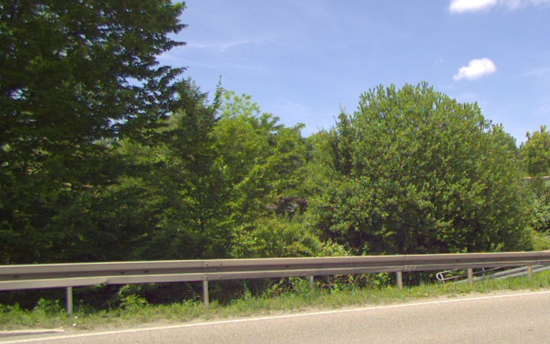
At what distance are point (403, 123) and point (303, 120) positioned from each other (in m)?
12.9

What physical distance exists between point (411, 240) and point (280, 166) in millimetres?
14897

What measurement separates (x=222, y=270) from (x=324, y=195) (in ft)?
42.0

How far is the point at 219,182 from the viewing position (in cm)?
1206

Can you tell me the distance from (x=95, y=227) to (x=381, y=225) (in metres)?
11.7

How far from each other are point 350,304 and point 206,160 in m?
5.96

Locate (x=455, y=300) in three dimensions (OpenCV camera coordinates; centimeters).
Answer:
(308, 211, 901)

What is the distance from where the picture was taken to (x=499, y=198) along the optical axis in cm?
2202

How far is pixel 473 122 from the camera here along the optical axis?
23.2m

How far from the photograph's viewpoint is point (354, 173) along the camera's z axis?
21583mm

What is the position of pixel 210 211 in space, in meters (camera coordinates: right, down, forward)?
(-1.47, 0.88, 12.78)

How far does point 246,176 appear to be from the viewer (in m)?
12.1

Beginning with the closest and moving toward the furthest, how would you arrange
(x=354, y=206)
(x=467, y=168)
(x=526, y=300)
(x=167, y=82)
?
(x=526, y=300)
(x=167, y=82)
(x=354, y=206)
(x=467, y=168)

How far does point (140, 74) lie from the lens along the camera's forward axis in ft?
42.1

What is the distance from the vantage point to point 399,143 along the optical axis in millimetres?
20964

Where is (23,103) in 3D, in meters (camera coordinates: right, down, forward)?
(-4.69, -1.21, 10.89)

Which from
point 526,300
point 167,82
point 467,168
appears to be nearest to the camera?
point 526,300

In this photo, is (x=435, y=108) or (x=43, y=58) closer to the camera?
(x=43, y=58)

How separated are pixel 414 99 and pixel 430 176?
3.28 meters

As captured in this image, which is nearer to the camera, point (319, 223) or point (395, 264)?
point (395, 264)

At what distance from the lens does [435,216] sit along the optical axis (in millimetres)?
20521

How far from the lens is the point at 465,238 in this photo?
21.9 meters

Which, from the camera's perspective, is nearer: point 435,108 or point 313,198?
point 313,198
